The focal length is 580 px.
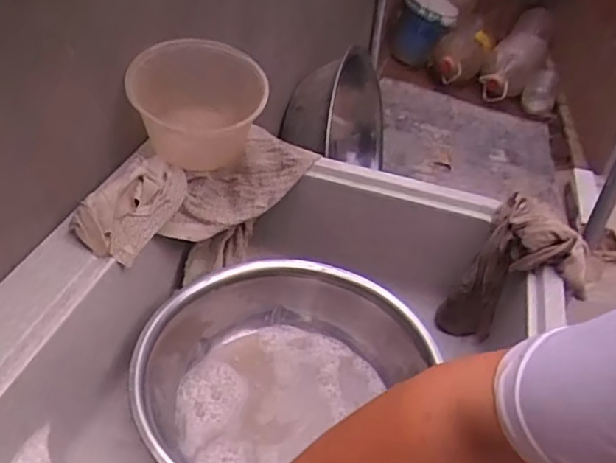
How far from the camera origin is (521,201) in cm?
70.6

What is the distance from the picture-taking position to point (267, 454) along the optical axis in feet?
2.16

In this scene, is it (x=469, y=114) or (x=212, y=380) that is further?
(x=469, y=114)

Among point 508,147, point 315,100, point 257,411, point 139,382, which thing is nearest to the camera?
point 139,382

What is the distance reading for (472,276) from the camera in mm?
762

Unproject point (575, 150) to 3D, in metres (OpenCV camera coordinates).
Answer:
(1.118, -0.338, 2.412)

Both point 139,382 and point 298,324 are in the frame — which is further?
point 298,324

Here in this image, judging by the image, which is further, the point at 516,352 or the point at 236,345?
the point at 236,345

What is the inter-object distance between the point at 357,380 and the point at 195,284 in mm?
241

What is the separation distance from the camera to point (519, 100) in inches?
107.72

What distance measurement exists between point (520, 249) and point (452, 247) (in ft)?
0.40

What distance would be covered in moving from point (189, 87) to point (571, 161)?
2.02 meters

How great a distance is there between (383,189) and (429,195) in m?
0.06

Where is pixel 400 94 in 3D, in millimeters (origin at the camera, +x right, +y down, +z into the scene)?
(363, -537, 2262)

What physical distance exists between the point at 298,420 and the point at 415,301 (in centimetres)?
27.3

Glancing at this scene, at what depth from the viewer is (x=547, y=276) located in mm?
655

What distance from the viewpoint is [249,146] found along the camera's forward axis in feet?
2.51

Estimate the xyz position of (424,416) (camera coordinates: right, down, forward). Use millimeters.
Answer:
(67, 107, 332)

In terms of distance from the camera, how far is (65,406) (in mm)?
604

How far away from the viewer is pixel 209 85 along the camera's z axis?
29.65 inches

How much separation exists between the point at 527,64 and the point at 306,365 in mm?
2344

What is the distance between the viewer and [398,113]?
2257mm

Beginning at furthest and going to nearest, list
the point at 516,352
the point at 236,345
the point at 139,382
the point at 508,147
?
the point at 508,147 → the point at 236,345 → the point at 139,382 → the point at 516,352
